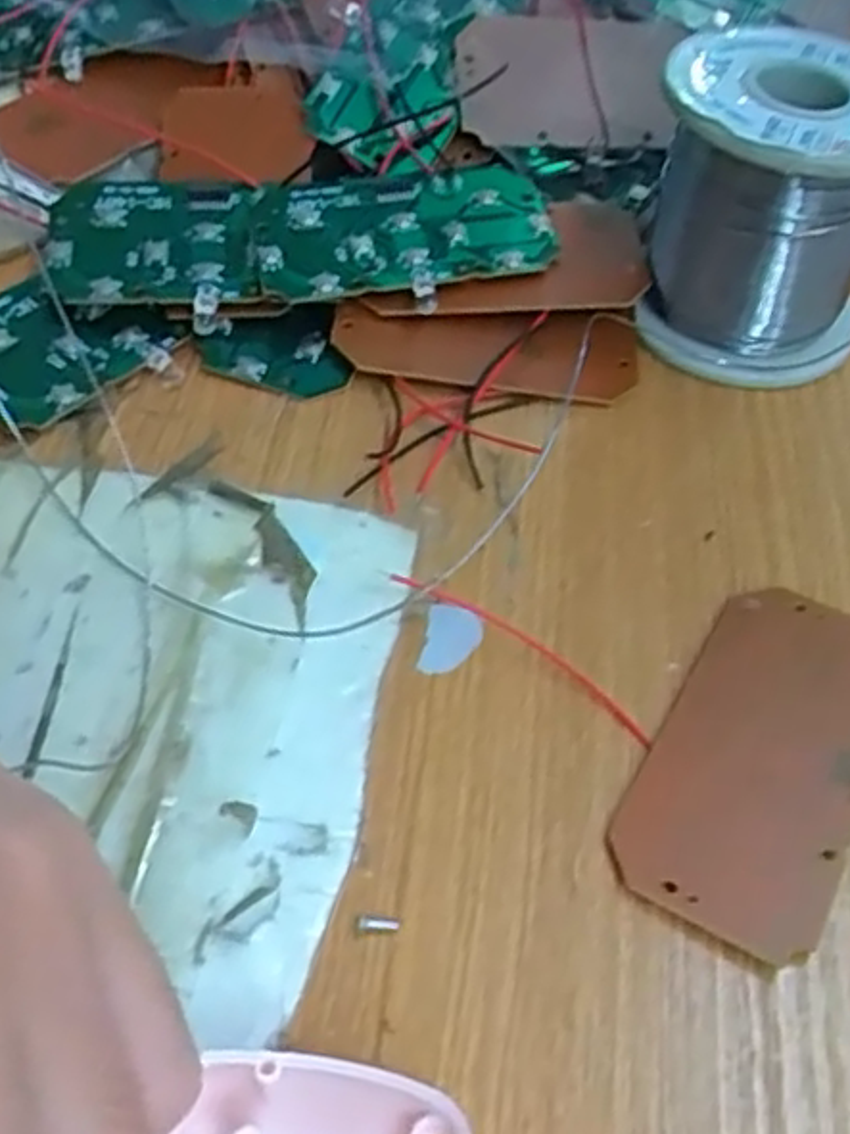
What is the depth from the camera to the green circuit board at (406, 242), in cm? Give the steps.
Edge pixels: (253, 254), (552, 221)
Real span parallel to the image plane ~ 7.5 cm
Span in the image = sqrt((552 - 253)**2 + (254 - 221)**2) = 301 px
Focal length ~ 1100 px
Distance from the camera = focal length * real span / span in the image = 1100 * 7.5 / 301 = 27.4 cm
